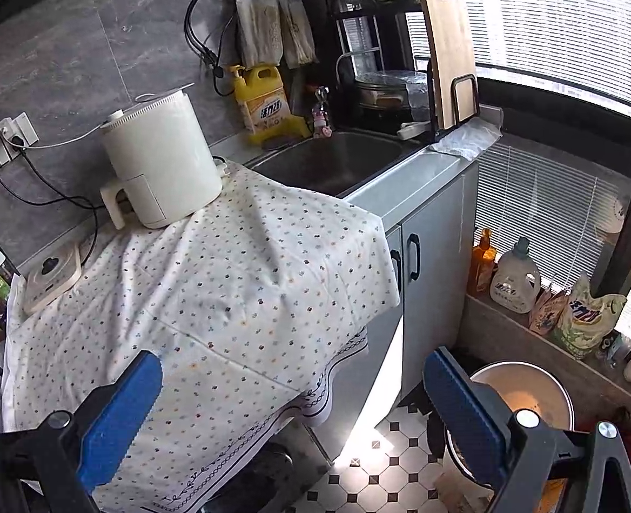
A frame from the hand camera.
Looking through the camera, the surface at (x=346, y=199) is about 59.1 cm away.
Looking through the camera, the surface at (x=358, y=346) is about 64.5 cm away.
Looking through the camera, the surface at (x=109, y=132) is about 51.2 cm away.
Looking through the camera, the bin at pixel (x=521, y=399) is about 54.2 cm away.
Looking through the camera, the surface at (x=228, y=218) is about 62.9 cm away.
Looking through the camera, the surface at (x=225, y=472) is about 51.3 cm away.
